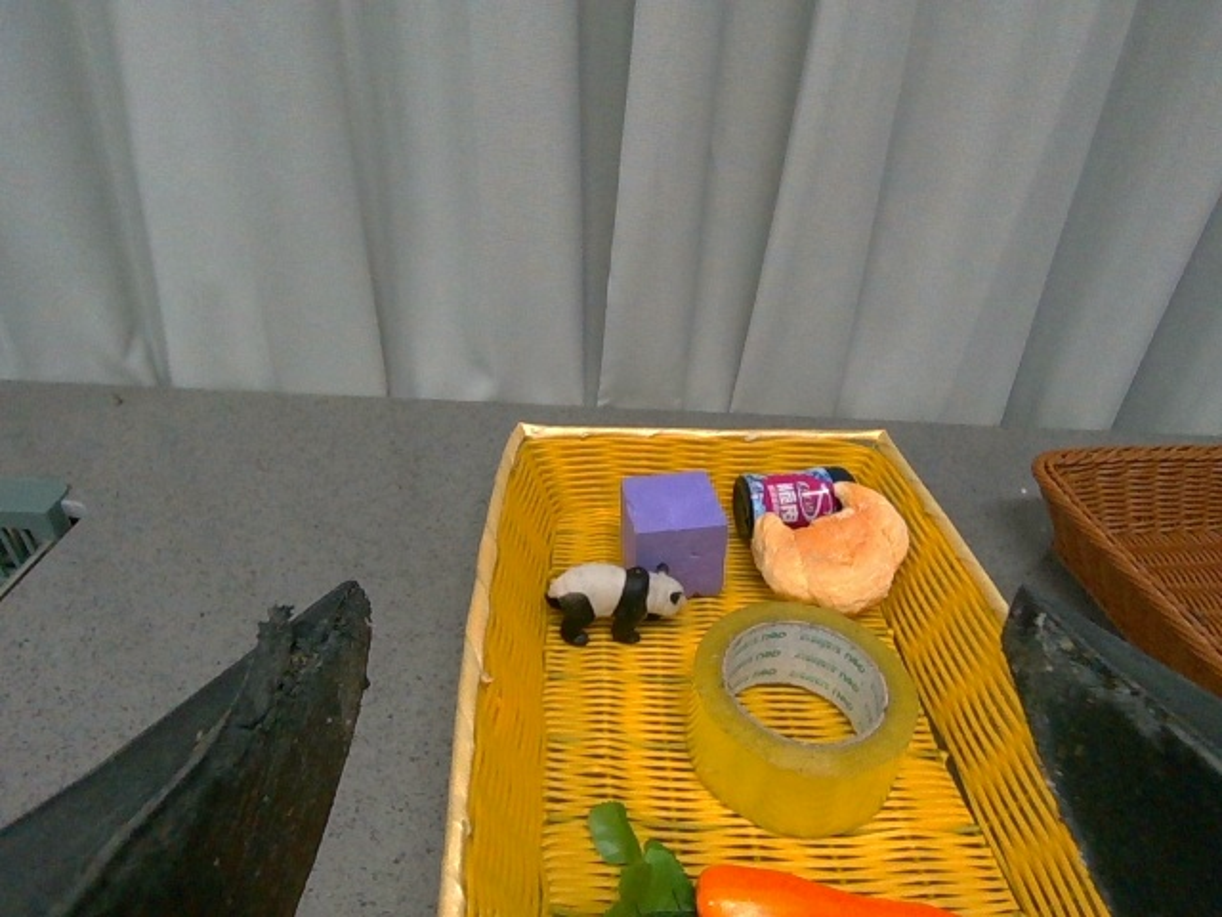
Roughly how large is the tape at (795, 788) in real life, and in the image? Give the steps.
Real span ~ 11.7 cm
Edge pixels: (770, 830), (825, 609)
Span in the image = sqrt((825 - 770)**2 + (830 - 609)**2) = 228 px
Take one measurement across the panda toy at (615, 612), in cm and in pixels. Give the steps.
Real span ~ 4.4 cm
Edge pixels: (615, 566), (615, 639)
Span in the image = 639 - 566 = 73 px
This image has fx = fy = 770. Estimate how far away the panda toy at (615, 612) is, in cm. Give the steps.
Depth = focal length * real span / span in the image = 770 * 4.4 / 73 = 46.4 cm
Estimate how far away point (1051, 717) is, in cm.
8.9
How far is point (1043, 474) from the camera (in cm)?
53.1
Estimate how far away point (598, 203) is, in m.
0.625
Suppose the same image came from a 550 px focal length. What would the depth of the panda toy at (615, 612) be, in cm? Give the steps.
Depth = focal length * real span / span in the image = 550 * 4.4 / 73 = 33.2 cm
